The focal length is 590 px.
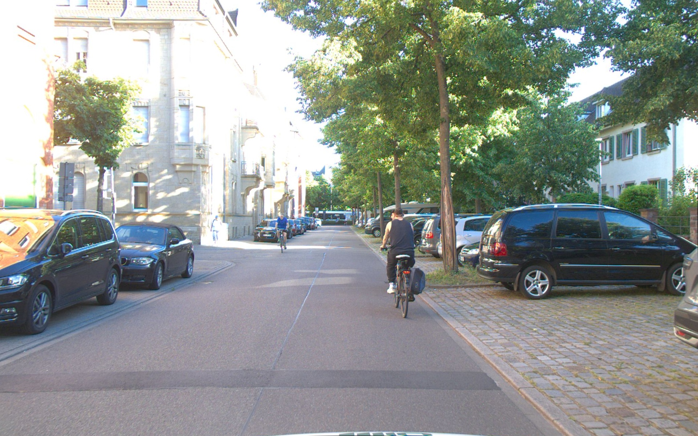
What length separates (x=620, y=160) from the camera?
1343 inches

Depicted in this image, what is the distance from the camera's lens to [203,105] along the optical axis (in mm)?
32859

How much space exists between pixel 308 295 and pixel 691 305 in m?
7.81

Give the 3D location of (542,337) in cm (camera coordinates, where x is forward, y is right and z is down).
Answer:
(759, 243, 151)

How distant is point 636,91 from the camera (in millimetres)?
12764

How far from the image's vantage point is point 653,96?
12.8 m

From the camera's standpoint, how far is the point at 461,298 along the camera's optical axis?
38.1ft

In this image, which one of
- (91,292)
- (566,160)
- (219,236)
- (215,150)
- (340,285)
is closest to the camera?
(91,292)

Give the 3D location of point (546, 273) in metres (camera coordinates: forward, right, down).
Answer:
(11.31, 3.70, 1.08)

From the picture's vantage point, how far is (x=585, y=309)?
385 inches

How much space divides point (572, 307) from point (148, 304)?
7629 mm

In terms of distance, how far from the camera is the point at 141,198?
123 feet

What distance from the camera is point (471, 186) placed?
34841 millimetres

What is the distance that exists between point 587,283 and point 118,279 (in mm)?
8884

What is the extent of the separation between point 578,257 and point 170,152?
1032 inches

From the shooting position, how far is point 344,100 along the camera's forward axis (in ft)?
45.5

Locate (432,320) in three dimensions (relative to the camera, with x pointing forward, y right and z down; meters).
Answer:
(9.27, 1.23, 1.59)

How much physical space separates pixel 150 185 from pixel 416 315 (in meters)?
26.3

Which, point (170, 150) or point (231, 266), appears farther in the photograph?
point (170, 150)

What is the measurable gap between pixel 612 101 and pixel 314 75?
22.0 ft

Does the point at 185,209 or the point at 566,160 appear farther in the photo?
the point at 185,209

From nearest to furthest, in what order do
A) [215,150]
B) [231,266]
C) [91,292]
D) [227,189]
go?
[91,292], [231,266], [215,150], [227,189]

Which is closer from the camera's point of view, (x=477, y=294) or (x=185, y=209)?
(x=477, y=294)
